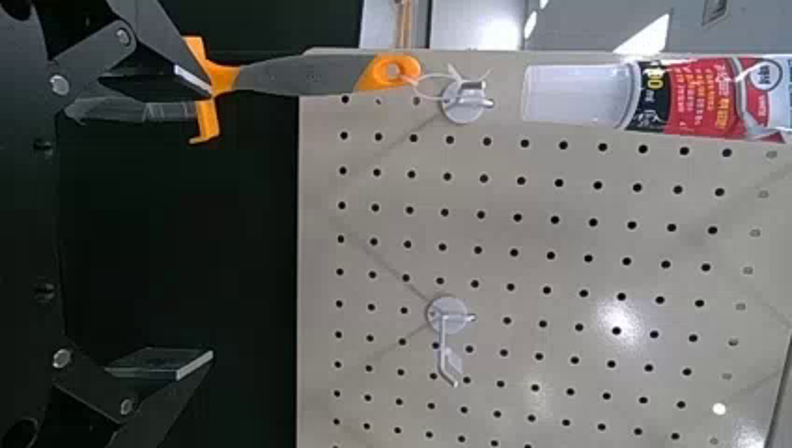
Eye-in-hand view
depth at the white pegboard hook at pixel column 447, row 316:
33.7 centimetres
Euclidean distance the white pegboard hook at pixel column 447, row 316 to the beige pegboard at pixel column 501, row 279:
5.4 centimetres
